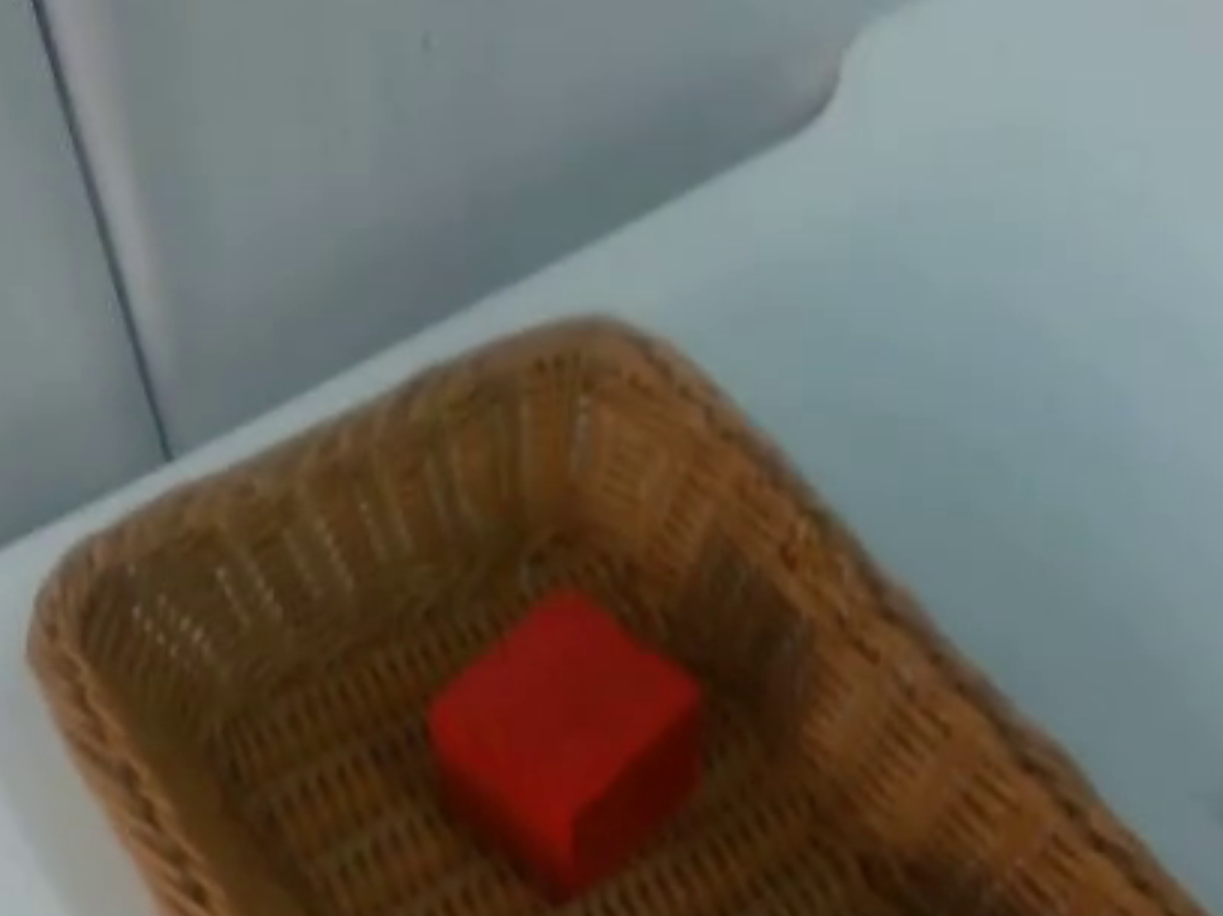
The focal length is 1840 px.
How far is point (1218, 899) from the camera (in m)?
0.495
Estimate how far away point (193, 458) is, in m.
0.574
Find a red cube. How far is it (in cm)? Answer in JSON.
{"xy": [569, 731], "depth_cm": 45.2}
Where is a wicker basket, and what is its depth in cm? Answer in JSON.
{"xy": [890, 860], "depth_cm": 48.2}
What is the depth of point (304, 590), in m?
0.514
